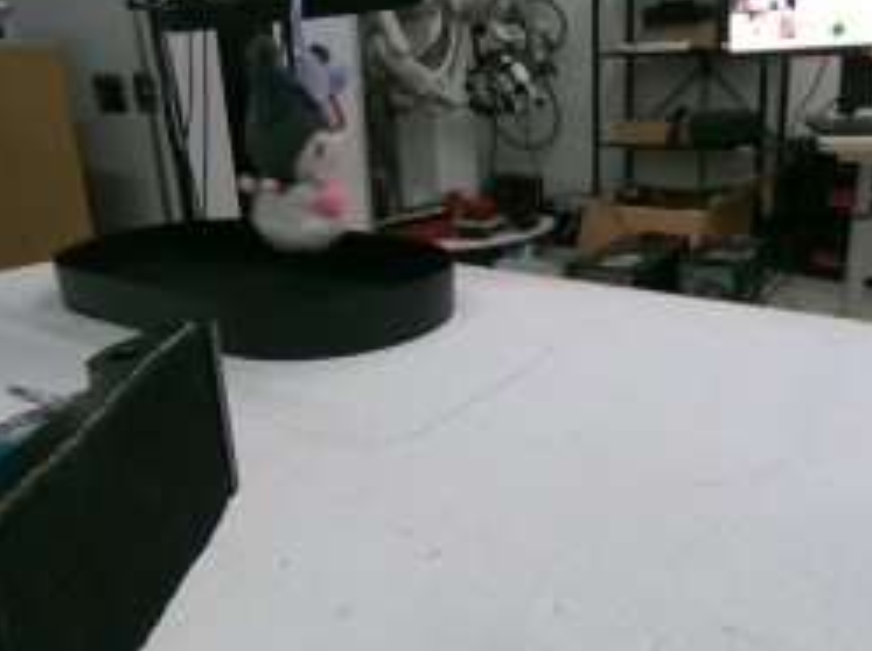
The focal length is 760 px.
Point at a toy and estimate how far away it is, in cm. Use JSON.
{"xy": [295, 124], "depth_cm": 45.9}
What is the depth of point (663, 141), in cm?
307.4
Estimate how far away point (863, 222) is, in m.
1.701
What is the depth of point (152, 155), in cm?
209.8
